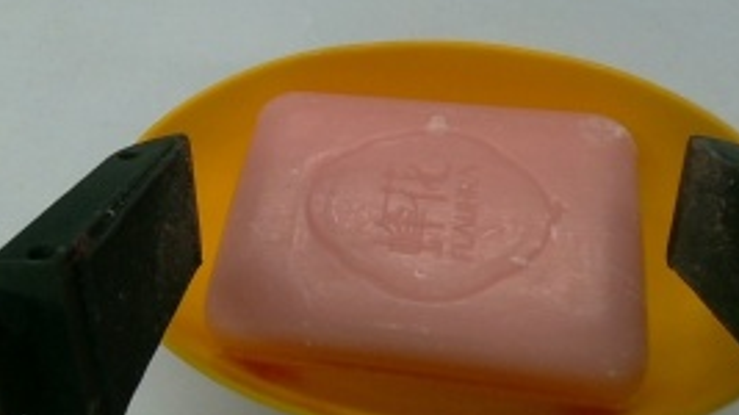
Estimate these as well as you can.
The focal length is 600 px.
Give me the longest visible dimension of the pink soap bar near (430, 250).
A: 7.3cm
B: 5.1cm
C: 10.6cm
A
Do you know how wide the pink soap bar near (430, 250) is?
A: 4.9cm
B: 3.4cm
A
